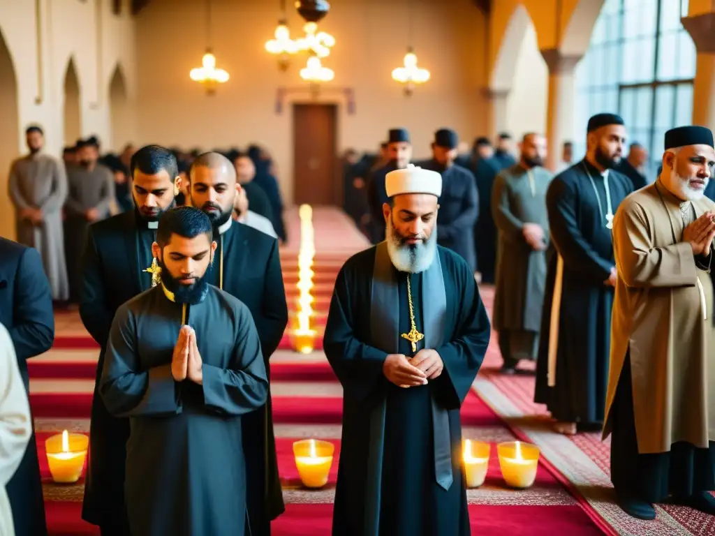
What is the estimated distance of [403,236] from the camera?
3.47 meters

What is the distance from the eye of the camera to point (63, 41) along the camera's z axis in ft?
47.1

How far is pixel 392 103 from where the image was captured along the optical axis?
2211 cm

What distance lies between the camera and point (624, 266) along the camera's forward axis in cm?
452

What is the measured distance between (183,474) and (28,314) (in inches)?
33.9

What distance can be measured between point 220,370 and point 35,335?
773 millimetres

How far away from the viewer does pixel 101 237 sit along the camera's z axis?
387 centimetres

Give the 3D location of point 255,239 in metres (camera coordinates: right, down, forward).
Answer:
(-0.42, -0.12, 3.93)

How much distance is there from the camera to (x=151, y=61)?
21.5 meters

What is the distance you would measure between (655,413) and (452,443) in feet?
4.50

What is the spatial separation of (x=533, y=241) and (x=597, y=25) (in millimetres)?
11069

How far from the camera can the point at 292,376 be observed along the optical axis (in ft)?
23.6

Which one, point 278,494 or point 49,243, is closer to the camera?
point 278,494

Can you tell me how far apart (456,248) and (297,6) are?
2.95 meters

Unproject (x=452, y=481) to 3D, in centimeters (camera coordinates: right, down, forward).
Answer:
(35, 79, 353)

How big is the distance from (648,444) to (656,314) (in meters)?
0.62

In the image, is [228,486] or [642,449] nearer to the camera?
[228,486]

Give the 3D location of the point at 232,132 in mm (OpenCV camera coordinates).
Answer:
(-2901, -3144, 22016)

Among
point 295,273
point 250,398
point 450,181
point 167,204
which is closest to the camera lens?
point 250,398

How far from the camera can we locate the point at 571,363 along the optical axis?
5.84m

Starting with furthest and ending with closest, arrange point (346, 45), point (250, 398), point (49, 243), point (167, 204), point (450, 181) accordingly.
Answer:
1. point (346, 45)
2. point (49, 243)
3. point (450, 181)
4. point (167, 204)
5. point (250, 398)

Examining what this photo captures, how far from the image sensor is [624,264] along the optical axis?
14.8ft

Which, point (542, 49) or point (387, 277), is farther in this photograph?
point (542, 49)
